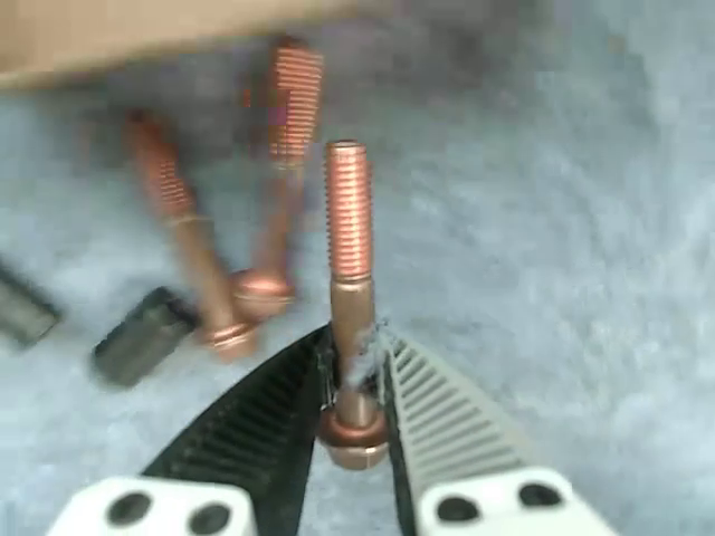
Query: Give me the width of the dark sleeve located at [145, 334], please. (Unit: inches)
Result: 0.7 in
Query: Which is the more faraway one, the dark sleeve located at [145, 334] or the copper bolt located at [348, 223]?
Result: The dark sleeve
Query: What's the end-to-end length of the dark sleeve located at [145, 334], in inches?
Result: 1.4 in
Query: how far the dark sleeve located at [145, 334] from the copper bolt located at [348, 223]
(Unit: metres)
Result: 0.080 m
